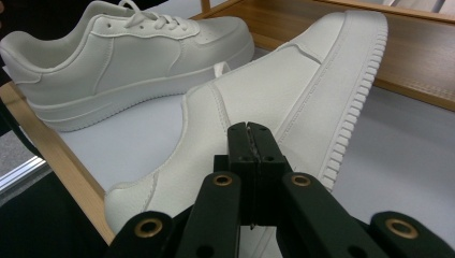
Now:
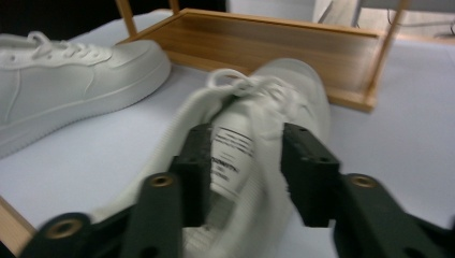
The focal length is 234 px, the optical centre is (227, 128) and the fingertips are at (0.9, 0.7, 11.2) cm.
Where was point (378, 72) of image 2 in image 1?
out of view
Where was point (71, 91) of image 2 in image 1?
[156, 66]
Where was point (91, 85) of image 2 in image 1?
[177, 61]
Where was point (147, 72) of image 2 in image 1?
[233, 53]
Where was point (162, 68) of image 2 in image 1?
[247, 50]
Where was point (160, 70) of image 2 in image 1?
[245, 52]
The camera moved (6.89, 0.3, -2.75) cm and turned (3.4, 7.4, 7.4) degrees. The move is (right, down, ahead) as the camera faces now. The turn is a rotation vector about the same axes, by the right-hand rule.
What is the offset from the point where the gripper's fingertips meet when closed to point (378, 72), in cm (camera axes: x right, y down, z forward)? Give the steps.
Match in image 1: out of view, so can't triangulate
Estimated depth ≈ 27.5 cm
Right of the camera ≈ 18.0 cm
Down from the camera ≈ -6.6 cm
Offset = (right, down, depth) - fingertips = (18.0, -6.6, 27.5) - (0.9, 0.7, 11.2) = (17.1, -7.3, 16.3) cm
If I closed now, would that point be between the fingertips? no
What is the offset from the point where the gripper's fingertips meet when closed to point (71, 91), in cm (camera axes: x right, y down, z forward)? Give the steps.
Match in image 1: (156, 66)
Lens distortion: small
Without the rotation = (156, 66) rotated by (-3.4, -7.4, -7.4) degrees = (116, 90)
Shift in x = 116 - 71 = 45 px
Pixels from centre = 116 - 227 = -111 px
Depth = (focal length · move right - pixels from centre · move ahead) / shift = (234 · 6.89 - (-111) · (-2.75)) / 45 = (1612.26 - 305.25) / 45 = 1307.01 / 45 = 29.0 cm
Right of the camera = (x - centre x) · depth / focal length = (71 - 227) · 29.0 / 234 = -19.3 cm
Down from the camera = (y - centre y) · depth / focal length = (91 - 128) · 29.0 / 234 = -4.6 cm
Offset = (right, down, depth) - fingertips = (-19.3, -4.6, 29.0) - (0.9, 0.7, 11.2) = (-20.2, -5.3, 17.8) cm
If I closed now, would that point be between the fingertips? no
